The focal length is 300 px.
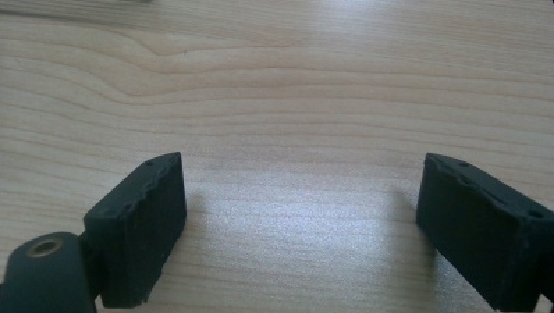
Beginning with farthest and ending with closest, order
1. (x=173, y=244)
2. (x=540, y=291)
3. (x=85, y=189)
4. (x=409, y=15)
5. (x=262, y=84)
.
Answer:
(x=409, y=15) → (x=262, y=84) → (x=85, y=189) → (x=173, y=244) → (x=540, y=291)

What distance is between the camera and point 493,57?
0.15 m

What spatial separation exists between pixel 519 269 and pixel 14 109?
0.584 feet

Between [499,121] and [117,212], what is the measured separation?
0.15m

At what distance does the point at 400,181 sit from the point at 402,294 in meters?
0.04

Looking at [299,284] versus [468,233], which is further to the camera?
[299,284]

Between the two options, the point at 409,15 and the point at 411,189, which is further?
the point at 409,15

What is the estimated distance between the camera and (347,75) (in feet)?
0.46

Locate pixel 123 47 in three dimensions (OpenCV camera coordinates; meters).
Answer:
(-0.074, -0.052, 0.143)

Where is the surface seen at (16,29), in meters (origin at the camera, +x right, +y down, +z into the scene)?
(-0.130, -0.063, 0.148)

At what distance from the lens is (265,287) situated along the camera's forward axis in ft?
0.32

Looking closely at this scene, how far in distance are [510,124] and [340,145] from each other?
0.08 metres

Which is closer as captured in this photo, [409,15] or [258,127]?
[258,127]

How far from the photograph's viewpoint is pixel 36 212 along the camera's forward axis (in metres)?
0.11

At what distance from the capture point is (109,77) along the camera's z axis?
13.5cm

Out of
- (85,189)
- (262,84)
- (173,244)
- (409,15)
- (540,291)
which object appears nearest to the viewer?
(540,291)

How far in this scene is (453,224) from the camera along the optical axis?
0.253ft

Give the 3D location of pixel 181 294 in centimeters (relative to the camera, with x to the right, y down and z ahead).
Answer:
(-3.0, 4.4, 9.6)

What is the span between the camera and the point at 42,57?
140 mm

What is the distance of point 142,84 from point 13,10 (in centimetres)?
9.2

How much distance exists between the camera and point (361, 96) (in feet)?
0.44

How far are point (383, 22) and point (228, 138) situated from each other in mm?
103

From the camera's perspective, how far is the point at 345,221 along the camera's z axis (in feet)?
0.35
